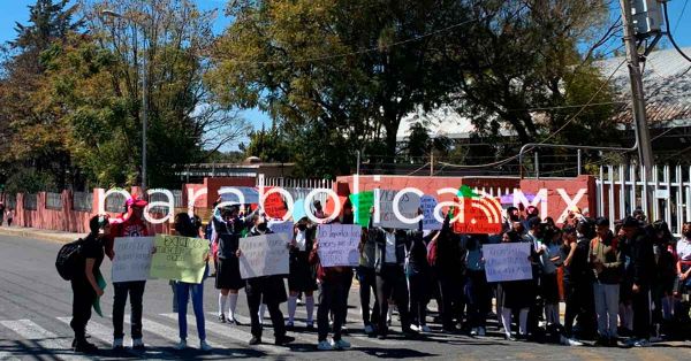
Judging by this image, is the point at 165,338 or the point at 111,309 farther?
the point at 111,309

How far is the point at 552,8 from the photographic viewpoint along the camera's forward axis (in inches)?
1169

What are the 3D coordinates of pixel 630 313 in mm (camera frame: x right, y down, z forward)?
(3997, 1865, 11203)

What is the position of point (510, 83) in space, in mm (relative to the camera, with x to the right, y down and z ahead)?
(6487, -3820, 31359)

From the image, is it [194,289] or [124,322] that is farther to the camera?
[124,322]

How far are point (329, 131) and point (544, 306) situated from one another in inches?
764

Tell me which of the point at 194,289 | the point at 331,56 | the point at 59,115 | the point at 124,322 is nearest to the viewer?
the point at 194,289

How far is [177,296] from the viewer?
32.0 feet

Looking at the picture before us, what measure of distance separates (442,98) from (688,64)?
930 centimetres

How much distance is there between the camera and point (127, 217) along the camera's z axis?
392 inches

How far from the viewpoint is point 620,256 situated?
35.3ft

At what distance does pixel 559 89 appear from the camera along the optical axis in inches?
1236

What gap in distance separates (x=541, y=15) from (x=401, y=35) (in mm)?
5253

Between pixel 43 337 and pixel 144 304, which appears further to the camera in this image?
pixel 144 304

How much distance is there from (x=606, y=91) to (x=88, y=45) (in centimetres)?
2328

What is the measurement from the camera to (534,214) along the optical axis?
1309 centimetres

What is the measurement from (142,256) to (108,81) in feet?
94.7

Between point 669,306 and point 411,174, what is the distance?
15395 mm

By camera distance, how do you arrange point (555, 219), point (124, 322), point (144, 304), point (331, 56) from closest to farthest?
point (124, 322) < point (144, 304) < point (555, 219) < point (331, 56)

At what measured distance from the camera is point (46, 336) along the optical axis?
10.3 meters

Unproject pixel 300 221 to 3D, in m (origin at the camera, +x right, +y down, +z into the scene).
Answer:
(-0.68, 0.61, 11.88)

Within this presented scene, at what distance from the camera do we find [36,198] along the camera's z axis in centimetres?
4419

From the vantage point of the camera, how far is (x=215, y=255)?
12164 mm
